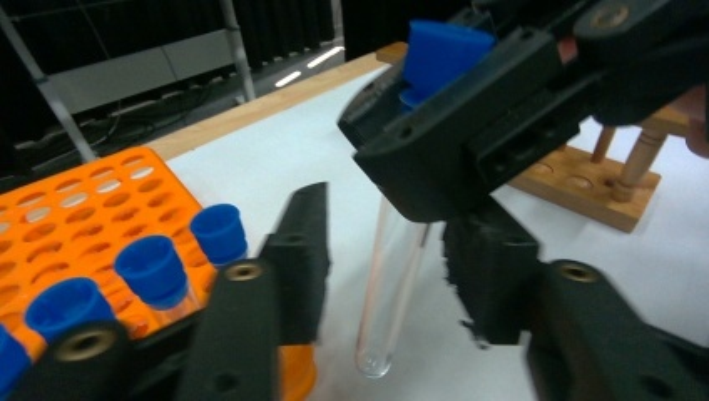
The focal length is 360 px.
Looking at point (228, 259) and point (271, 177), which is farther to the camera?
point (271, 177)

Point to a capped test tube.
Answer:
(392, 276)

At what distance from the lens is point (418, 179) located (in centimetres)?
7.1

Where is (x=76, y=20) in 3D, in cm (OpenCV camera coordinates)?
(-117.4, -76.0, 151.8)

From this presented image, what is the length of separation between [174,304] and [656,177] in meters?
0.344

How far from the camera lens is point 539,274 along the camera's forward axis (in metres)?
0.071

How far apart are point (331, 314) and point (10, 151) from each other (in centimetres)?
156.1

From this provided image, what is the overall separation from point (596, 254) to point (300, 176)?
24.1 cm

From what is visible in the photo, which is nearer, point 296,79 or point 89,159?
point 89,159

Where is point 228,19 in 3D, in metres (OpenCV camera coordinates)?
(-0.549, -0.790, 1.566)

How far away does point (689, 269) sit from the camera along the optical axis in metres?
0.234

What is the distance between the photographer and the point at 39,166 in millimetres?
1577

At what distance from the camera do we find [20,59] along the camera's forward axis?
3.968ft

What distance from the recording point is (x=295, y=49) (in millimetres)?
2405

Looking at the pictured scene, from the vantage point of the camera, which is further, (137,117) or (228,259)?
(137,117)

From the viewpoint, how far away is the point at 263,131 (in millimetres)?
407

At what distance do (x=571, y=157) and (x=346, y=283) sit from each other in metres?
0.223

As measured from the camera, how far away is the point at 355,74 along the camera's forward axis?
57.0 centimetres
